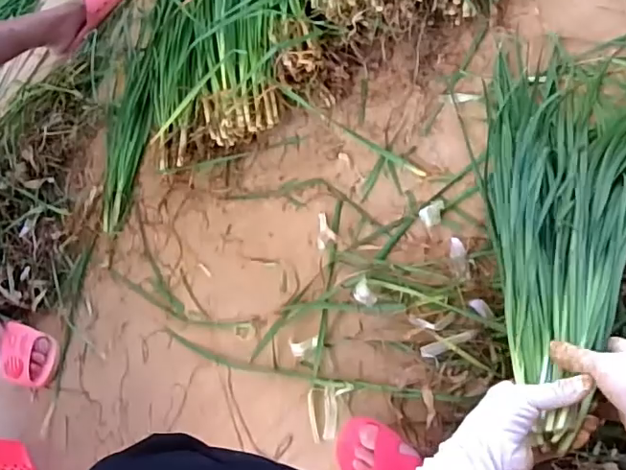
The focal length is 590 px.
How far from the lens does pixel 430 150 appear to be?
2.497ft

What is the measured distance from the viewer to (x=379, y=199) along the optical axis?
0.771 meters

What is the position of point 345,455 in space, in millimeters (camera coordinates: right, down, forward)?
(32, 259, 671)

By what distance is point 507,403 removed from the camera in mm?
417

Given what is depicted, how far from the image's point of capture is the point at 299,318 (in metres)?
0.759

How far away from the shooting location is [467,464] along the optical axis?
0.387m

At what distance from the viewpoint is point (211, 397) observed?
0.786m

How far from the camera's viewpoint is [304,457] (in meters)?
0.698

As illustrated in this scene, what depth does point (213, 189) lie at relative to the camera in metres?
0.877

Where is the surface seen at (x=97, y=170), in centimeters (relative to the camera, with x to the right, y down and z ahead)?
(-39.6, -12.5, 101.5)

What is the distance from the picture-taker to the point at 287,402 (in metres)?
0.741

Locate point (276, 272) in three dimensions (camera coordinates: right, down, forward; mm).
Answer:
(-49, 49, 795)
